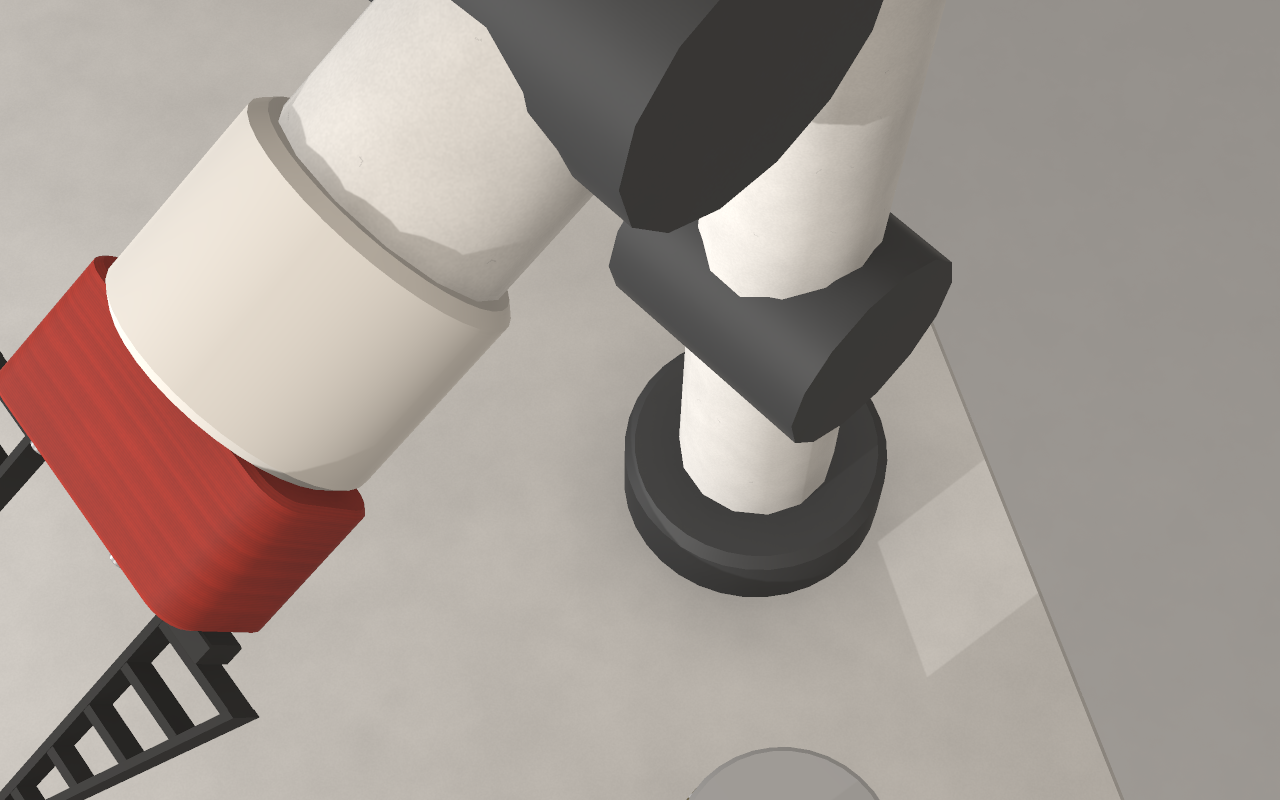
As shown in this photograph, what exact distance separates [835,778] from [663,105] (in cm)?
35.0

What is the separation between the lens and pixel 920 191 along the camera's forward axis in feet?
6.698

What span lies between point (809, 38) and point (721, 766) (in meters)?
0.330

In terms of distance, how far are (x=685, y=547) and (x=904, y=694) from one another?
10.3 cm

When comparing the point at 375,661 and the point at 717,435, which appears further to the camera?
the point at 375,661

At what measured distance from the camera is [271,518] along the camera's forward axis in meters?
0.434

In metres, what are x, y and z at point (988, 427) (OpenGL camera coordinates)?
(0.317, -0.025, -1.922)

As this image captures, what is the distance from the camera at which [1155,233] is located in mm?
2023

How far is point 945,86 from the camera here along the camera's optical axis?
2.101 meters

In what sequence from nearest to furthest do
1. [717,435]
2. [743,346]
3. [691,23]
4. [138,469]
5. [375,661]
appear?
[691,23] → [138,469] → [743,346] → [717,435] → [375,661]

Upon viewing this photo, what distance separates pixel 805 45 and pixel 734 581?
41.9 cm

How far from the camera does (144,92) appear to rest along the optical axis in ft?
3.101

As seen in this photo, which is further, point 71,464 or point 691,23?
point 71,464

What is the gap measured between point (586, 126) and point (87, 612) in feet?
1.616

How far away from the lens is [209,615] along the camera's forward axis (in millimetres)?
444

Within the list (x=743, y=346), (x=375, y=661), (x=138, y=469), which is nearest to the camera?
(x=138, y=469)

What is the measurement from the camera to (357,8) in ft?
3.178

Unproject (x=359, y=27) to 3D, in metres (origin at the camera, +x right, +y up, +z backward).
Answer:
(-0.057, 0.075, -0.427)

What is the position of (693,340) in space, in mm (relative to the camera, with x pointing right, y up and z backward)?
(18, 20, -702)

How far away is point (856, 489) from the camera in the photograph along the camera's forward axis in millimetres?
819

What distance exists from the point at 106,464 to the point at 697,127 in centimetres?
14.6

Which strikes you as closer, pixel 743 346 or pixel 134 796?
pixel 743 346

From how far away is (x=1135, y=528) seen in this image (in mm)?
1877
